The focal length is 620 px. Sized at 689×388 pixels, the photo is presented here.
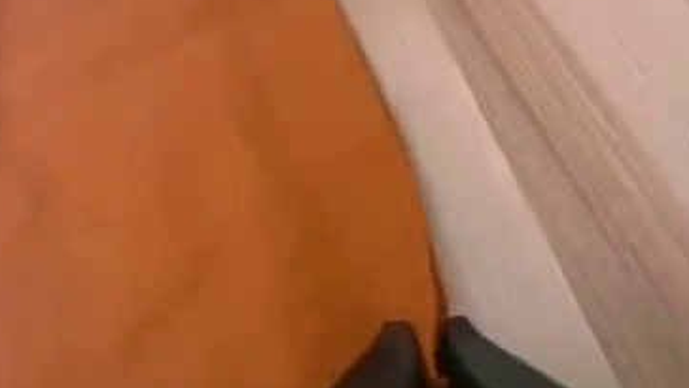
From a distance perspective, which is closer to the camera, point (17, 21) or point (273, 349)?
point (273, 349)

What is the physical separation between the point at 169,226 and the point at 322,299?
0.118ft

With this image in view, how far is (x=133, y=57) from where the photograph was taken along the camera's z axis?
0.467 feet

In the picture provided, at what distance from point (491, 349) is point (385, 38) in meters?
0.068

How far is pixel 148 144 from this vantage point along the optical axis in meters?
0.132

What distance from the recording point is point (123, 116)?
13.6 centimetres

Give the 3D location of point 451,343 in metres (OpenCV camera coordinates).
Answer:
(0.017, 0.024, 0.096)

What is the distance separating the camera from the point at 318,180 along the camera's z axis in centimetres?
11.9

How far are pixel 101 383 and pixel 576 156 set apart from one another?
0.097m

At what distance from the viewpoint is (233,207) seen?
0.121 meters

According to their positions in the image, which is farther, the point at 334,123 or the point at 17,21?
the point at 17,21

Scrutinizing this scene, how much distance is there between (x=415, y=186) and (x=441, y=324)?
0.087 ft

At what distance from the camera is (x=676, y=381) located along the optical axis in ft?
0.294

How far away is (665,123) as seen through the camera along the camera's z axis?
10.6 cm

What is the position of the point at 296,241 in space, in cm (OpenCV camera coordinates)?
(-0.9, 0.9, 11.5)

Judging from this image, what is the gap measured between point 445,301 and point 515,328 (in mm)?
13

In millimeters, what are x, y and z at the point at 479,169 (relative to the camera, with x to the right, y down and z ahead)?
(25, -4, 112)

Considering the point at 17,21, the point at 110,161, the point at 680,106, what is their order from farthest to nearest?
1. the point at 17,21
2. the point at 110,161
3. the point at 680,106

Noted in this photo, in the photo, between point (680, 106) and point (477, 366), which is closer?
point (477, 366)

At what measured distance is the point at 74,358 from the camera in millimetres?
117

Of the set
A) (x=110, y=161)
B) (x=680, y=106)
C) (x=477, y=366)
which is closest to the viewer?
(x=477, y=366)

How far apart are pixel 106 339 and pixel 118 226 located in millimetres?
23

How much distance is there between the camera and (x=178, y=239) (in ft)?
0.399
